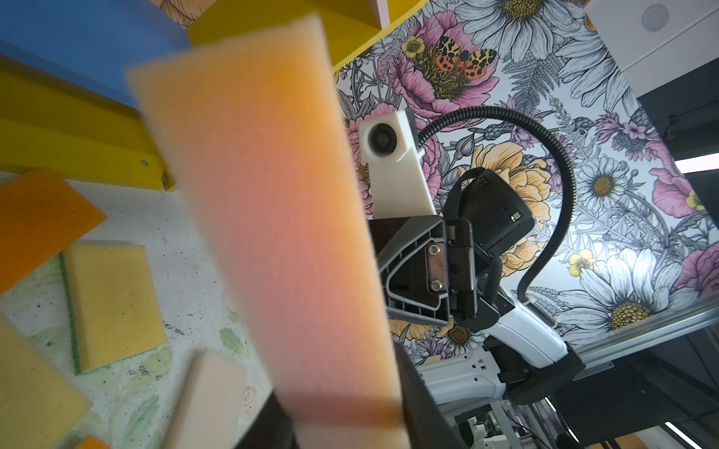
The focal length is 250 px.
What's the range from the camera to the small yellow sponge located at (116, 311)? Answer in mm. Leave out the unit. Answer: 260
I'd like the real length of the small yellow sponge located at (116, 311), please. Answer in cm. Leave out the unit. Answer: 11.4
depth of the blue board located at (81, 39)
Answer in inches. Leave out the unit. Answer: 8.7
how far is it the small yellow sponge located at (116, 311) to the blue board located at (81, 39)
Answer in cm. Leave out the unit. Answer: 24.0
